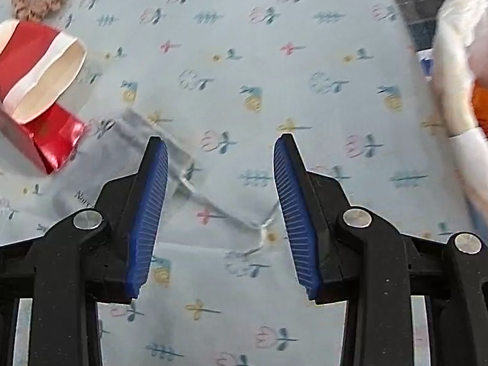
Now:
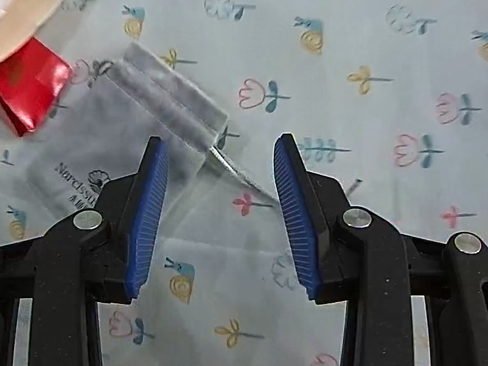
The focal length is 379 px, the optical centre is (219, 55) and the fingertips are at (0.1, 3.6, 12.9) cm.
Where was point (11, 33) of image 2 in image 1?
[39, 99]
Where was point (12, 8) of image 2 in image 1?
[40, 81]
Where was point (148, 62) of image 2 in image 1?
[139, 120]
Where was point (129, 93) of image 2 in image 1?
[126, 142]
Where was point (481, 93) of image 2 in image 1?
[383, 133]
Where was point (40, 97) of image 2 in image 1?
[63, 146]
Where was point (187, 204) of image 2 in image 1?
[166, 217]
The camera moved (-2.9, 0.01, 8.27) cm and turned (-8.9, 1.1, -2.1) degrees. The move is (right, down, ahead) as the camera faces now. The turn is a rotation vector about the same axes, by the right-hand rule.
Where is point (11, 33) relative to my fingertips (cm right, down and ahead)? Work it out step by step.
In image 1: (39, 99)
Lens distortion: too large to triangulate
Estimated depth ≈ 21.0 cm
Right of the camera ≈ -13.0 cm
Down from the camera ≈ -1.4 cm
Offset = (right, down, depth) - fingertips = (-13.0, -1.4, 21.0) - (0.1, 3.6, 12.9) = (-13.1, -5.0, 8.1) cm
Between the fingers? no
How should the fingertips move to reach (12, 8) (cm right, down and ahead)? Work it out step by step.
In image 1: (40, 81)
Lens distortion: too large to triangulate
Estimated depth ≈ 20.3 cm
Right of the camera ≈ -12.5 cm
Down from the camera ≈ -2.9 cm
Offset = (right, down, depth) - fingertips = (-12.5, -2.9, 20.3) - (0.1, 3.6, 12.9) = (-12.6, -6.5, 7.4) cm
Between the fingers? no
